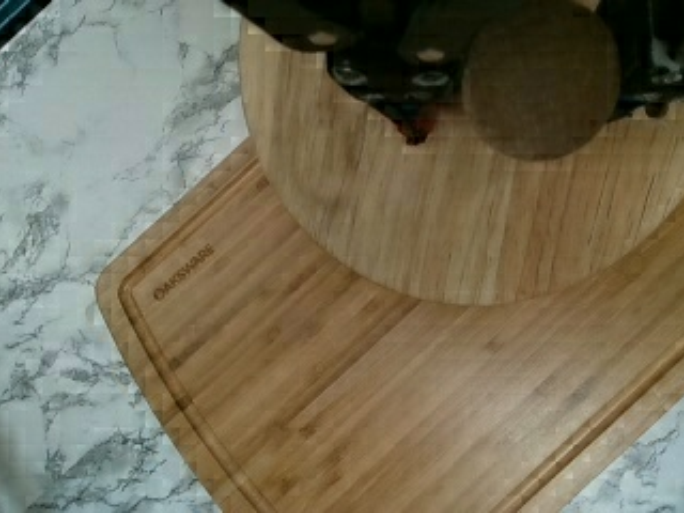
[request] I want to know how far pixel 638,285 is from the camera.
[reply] 14.9 in.
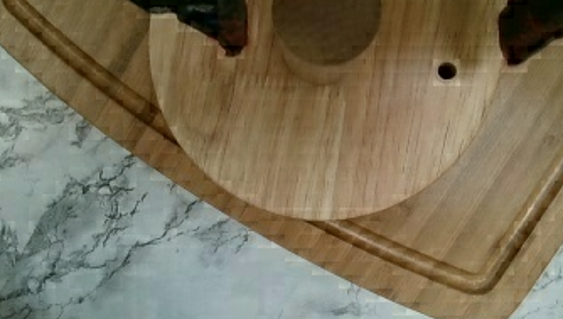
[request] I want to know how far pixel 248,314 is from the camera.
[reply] 10.4 in.
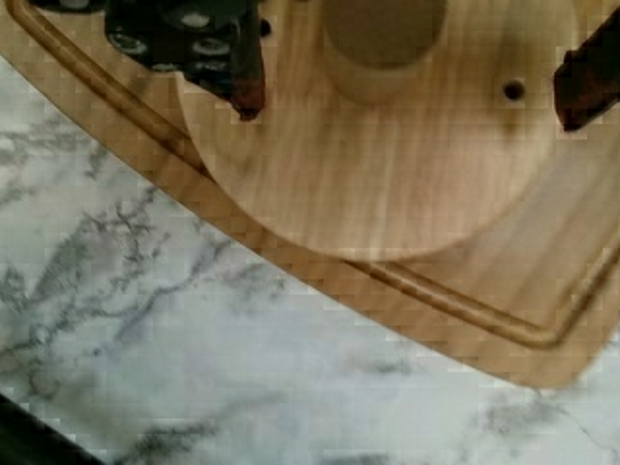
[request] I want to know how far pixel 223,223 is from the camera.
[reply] 9.7 in.
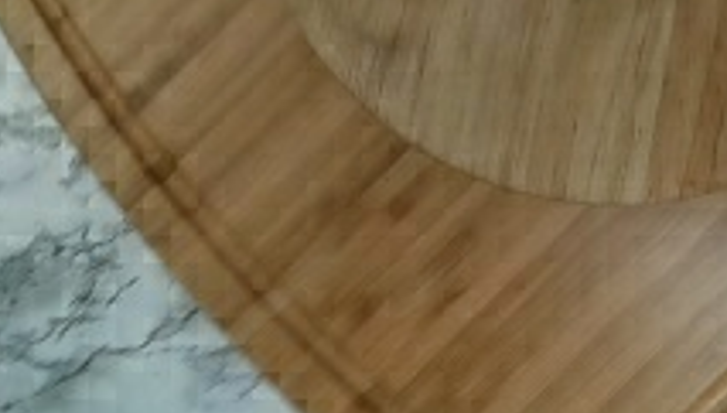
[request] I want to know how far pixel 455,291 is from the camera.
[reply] 12.7 in.
